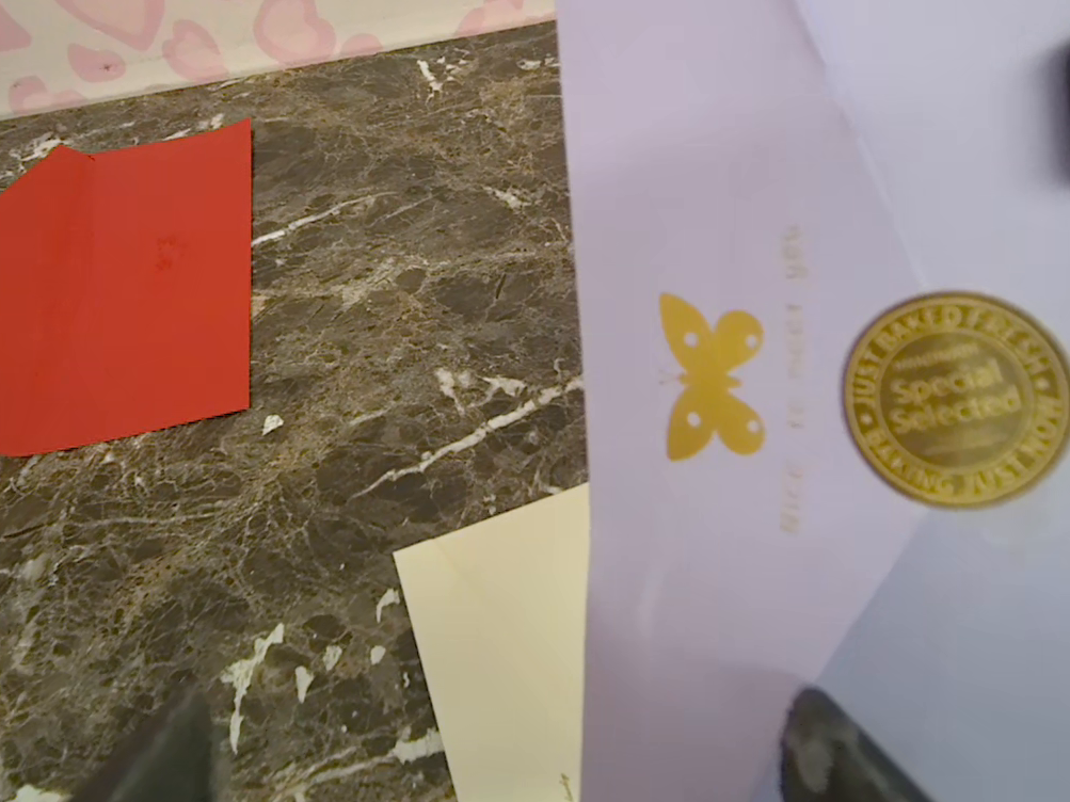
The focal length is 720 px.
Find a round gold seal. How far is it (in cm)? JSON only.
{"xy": [957, 400], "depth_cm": 8.1}
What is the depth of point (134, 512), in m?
0.318
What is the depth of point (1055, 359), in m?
0.078
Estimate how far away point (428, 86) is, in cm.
49.4
